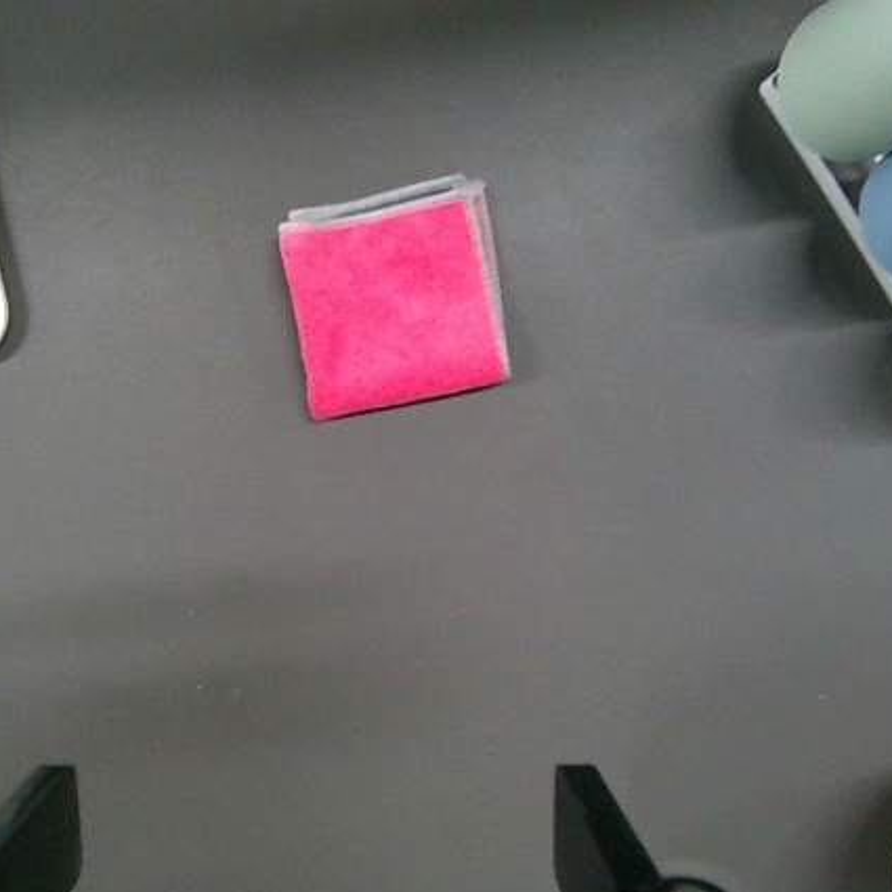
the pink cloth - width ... 115 mm
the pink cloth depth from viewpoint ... 468 mm
